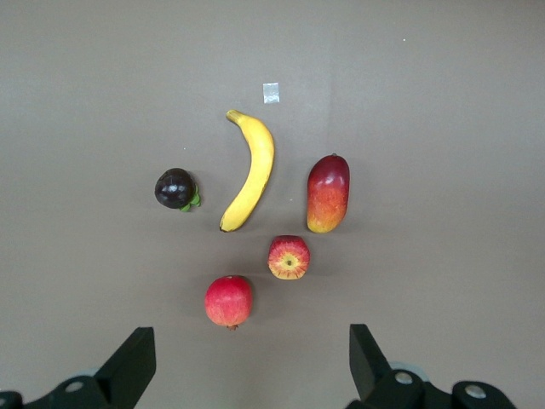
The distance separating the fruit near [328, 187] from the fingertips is 338 mm.
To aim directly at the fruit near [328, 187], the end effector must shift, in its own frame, up.
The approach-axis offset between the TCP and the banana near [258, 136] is 339 mm.
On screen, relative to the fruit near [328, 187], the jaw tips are lower.
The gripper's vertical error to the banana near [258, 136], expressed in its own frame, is 139 mm up.
